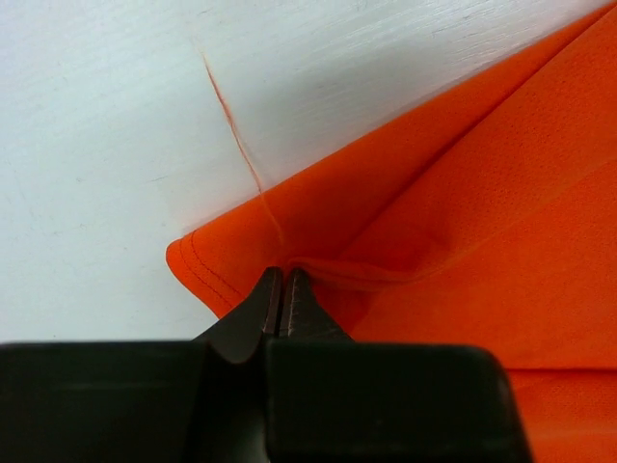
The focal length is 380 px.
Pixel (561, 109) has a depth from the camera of 113mm.
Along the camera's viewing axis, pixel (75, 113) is 151mm out.
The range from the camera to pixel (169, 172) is 158mm.
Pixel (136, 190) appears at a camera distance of 165mm.
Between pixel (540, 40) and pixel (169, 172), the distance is 138mm.
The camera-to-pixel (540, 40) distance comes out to 110mm.
